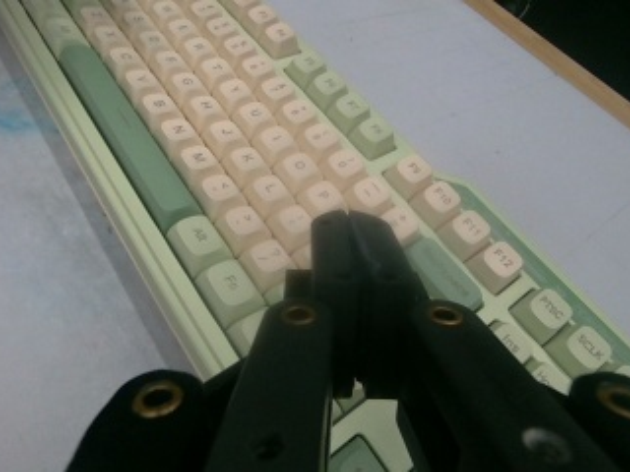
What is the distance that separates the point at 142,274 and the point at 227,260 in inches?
1.46

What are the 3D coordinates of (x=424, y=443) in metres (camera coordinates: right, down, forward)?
(0.018, 0.033, 0.069)

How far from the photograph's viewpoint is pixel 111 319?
0.543 feet

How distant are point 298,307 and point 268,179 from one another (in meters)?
0.119

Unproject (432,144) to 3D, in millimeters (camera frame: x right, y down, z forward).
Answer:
(77, -60, 280)

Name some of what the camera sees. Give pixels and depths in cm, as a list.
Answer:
- cream keys (294, 168): 19.3 cm
- green space bar (126, 138): 18.4 cm

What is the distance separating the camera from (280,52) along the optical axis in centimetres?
24.0

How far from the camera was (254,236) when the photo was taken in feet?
0.554

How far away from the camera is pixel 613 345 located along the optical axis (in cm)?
18.0

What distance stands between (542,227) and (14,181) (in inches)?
11.11

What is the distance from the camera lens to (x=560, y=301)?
17.2 centimetres

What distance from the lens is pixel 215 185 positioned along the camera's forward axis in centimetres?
17.8

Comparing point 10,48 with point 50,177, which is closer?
point 50,177

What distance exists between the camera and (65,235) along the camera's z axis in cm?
18.1

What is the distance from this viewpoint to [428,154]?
273 millimetres

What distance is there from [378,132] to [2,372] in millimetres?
182

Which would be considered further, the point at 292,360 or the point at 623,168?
the point at 623,168

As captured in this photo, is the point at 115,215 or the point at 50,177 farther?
the point at 50,177
